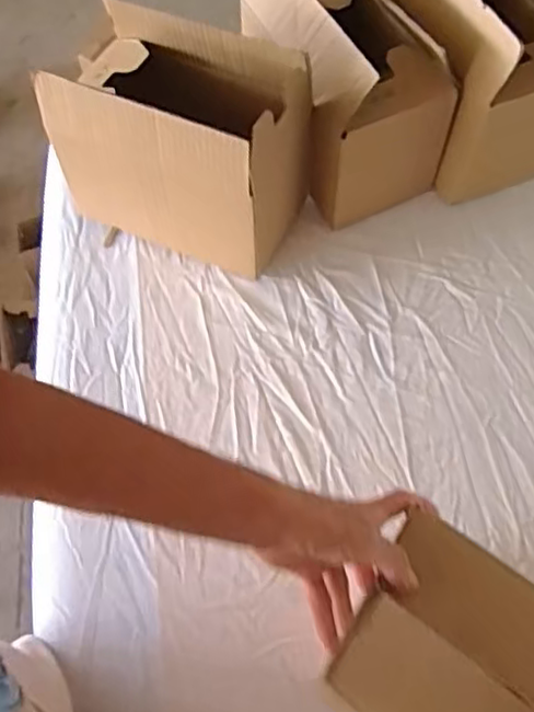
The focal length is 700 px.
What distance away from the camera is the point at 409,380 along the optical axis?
0.728 metres

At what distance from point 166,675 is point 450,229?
523mm

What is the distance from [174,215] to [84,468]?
37.3cm

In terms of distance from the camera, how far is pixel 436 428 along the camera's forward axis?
702 millimetres

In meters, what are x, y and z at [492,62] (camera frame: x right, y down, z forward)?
(0.208, -0.274, 0.622)

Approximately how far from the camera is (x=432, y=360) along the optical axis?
735mm

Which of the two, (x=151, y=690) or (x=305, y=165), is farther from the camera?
(x=305, y=165)

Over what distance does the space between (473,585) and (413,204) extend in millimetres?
461

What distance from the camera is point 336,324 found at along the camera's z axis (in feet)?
2.480

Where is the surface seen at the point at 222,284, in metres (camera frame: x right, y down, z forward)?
(-0.050, -0.086, 0.779)

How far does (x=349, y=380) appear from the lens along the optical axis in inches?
28.72

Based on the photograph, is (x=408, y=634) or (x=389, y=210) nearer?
(x=408, y=634)

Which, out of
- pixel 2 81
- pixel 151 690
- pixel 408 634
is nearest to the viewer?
pixel 408 634

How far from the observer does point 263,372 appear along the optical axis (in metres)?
0.726

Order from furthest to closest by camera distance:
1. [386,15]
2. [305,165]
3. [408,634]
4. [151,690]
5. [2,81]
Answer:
[2,81] > [305,165] > [386,15] > [151,690] > [408,634]

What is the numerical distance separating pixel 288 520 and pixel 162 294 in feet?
1.270

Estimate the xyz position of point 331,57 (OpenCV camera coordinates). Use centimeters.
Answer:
(6.2, -29.1, 64.5)

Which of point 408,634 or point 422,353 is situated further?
point 422,353

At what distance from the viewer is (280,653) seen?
62.4 cm

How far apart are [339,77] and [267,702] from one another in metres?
0.539

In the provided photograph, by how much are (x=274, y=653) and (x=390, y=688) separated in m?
0.177

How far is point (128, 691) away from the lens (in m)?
0.613

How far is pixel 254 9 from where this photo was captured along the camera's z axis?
0.717 m
